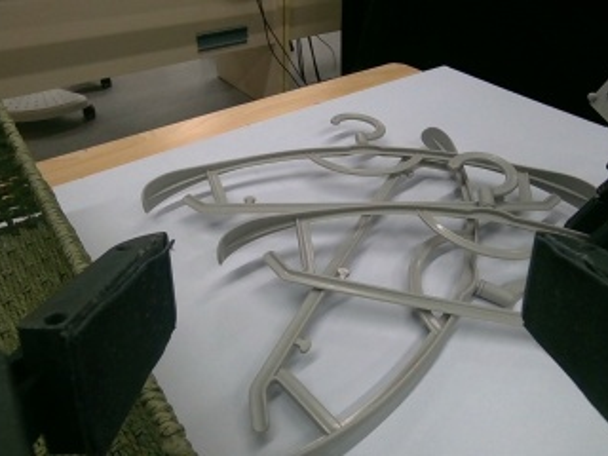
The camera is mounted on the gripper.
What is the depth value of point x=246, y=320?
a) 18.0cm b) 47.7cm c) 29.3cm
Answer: c
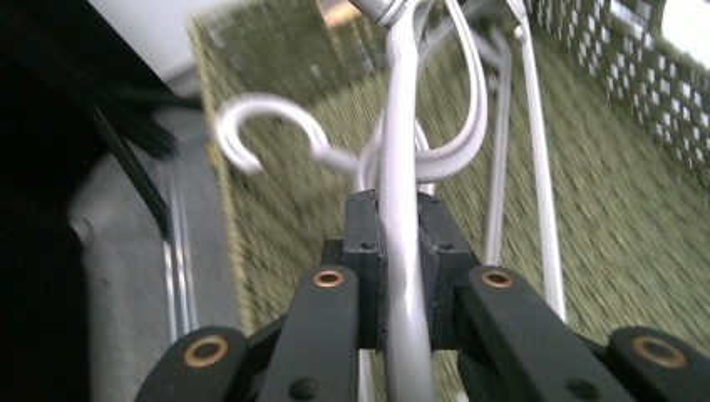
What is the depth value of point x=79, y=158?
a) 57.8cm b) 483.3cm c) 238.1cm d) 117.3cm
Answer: d
